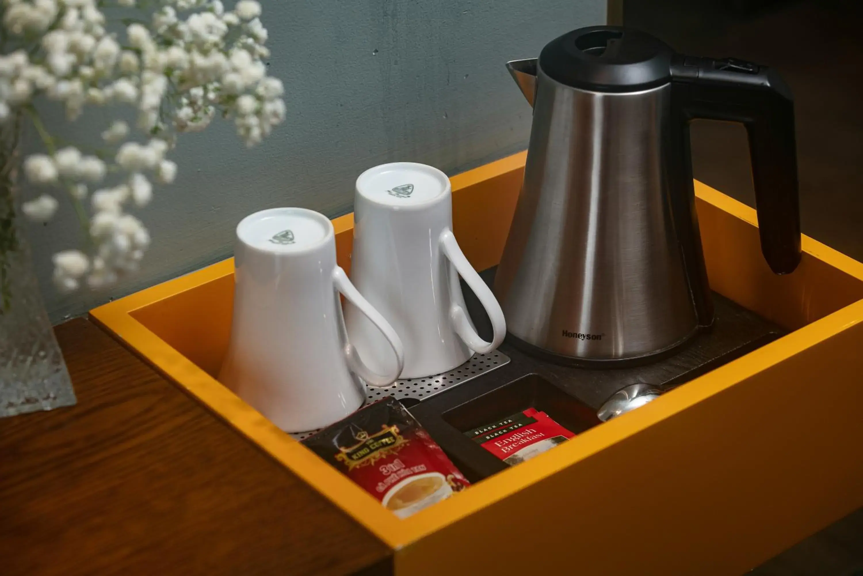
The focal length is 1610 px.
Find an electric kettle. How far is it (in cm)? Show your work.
Position in the image: (632, 194)
Endpoints: (564, 362), (686, 57)
Size in pixels = sqrt((686 - 564)^2 + (362 - 57)^2) = 328 px
Real size: about 20.1 cm
Distance from the camera = focal length * real size / size in pixels = 1610 * 20.1 / 328 = 98.7 cm
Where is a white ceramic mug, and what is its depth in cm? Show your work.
Position in the image: (298, 323)
Endpoints: (272, 209), (322, 427)
Size in pixels = sqrt((322 - 272)^2 + (427 - 209)^2) = 224 px
Real size: about 12.8 cm
Distance from the camera = focal length * real size / size in pixels = 1610 * 12.8 / 224 = 92.0 cm
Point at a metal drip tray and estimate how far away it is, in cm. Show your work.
Position in the image: (431, 383)
Endpoints: (290, 435), (507, 357)
Size in pixels = sqrt((507 - 290)^2 + (435 - 357)^2) = 231 px
Real size: about 14.3 cm
Distance from the camera = focal length * real size / size in pixels = 1610 * 14.3 / 231 = 99.7 cm
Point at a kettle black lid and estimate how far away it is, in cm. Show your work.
Position in the image: (607, 59)
Endpoints: (539, 57), (670, 62)
Size in pixels = sqrt((670 - 539)^2 + (62 - 57)^2) = 131 px
Real size: about 7.8 cm
Distance from the camera = focal length * real size / size in pixels = 1610 * 7.8 / 131 = 95.9 cm
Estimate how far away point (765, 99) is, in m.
0.941
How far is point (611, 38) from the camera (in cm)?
99.0
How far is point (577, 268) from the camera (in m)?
0.988
